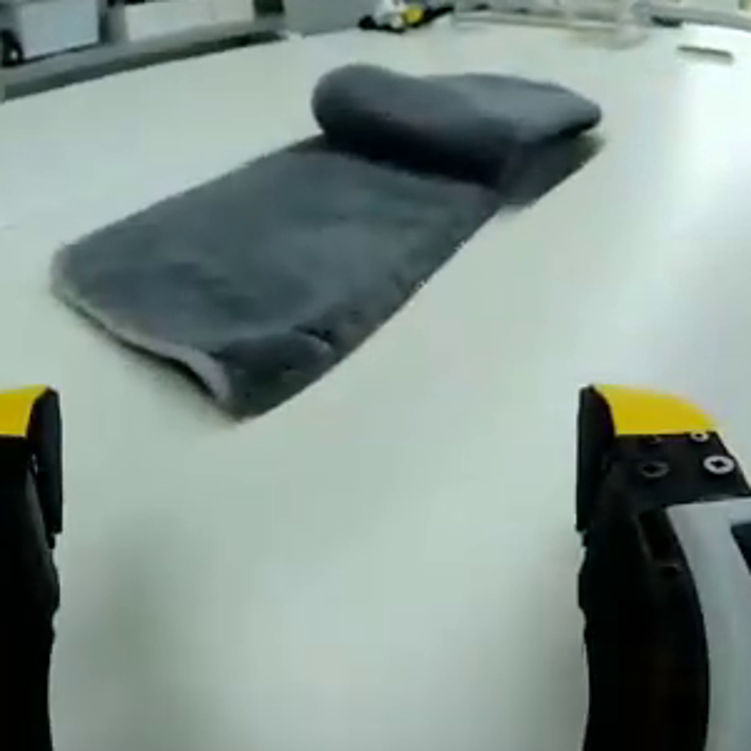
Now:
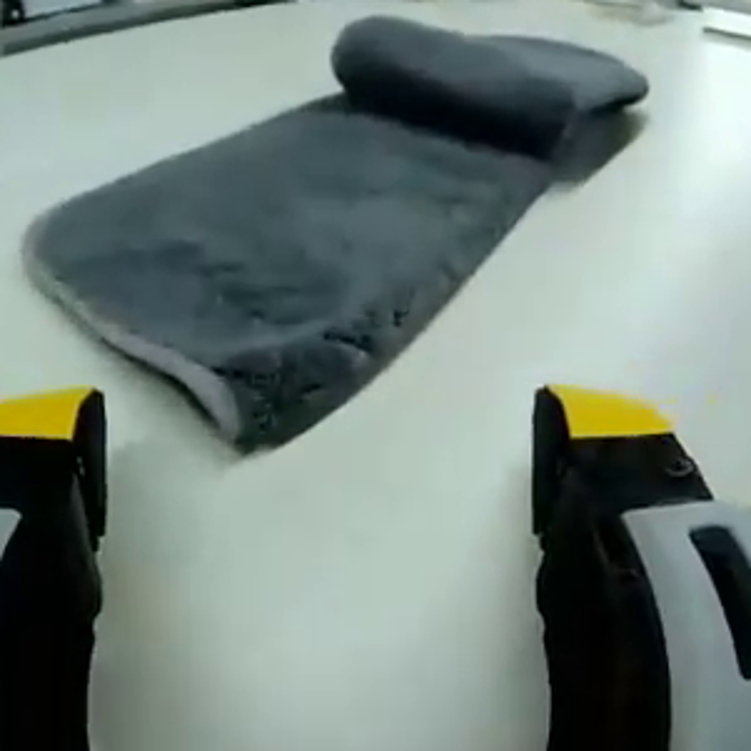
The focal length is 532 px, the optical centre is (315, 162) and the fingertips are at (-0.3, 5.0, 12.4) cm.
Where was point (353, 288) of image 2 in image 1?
[320, 294]
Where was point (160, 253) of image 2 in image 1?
[166, 271]
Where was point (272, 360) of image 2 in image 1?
[255, 347]
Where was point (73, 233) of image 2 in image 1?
[94, 259]
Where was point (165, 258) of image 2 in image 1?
[170, 275]
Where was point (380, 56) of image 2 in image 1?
[353, 102]
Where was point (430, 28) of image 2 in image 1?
[397, 74]
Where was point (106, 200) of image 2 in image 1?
[122, 233]
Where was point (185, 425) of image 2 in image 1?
[187, 398]
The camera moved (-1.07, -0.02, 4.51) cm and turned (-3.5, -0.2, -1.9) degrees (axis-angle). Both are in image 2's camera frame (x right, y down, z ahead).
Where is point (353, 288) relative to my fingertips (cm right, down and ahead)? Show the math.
In image 1: (320, 294)
Lens distortion: small
With the camera's turn undone = (320, 294) rotated by (3.5, 0.2, 1.9) degrees = (318, 260)
Parallax in x = 318 - 353 = -35 px
Pixels from centre = 318 - 315 = 3 px
Depth = (focal length × move right - pixels from centre × move ahead) / parallax = (532 × (-1.07) - 3 × 4.51) / (-35) = (-569.24 - 13.53) / (-35) = -582.77 / (-35) = 16.7 cm
Right of the camera = (x - centre x) × depth / focal length = (353 - 315) × 16.7 / 532 = 1.2 cm
Down from the camera = (y - centre y) × depth / focal length = (288 - 162) × 16.7 / 532 = 4.0 cm
Offset = (right, down, depth) - fingertips = (1.2, 4.0, 16.7) - (-0.3, 5.0, 12.4) = (1.5, -1.0, 4.3) cm
Between the fingers? no
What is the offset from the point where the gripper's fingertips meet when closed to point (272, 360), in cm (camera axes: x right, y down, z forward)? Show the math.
In image 1: (255, 347)
Lens distortion: small
With the camera's turn undone = (255, 347) rotated by (3.5, 0.2, 1.9) degrees = (253, 309)
Parallax in y = 309 - 360 = -51 px
Pixels from centre = 309 - 162 = 147 px
Depth = (focal length × move down - pixels from centre × move ahead) / parallax = (532 × (-0.02) - 147 × 4.51) / (-51) = (-10.64 - 662.97) / (-51) = -673.61 / (-51) = 13.2 cm
Right of the camera ≈ -1.1 cm
Down from the camera ≈ 5.2 cm
Offset = (right, down, depth) - fingertips = (-1.1, 5.2, 13.2) - (-0.3, 5.0, 12.4) = (-0.8, 0.2, 0.8) cm
Between the fingers? maybe
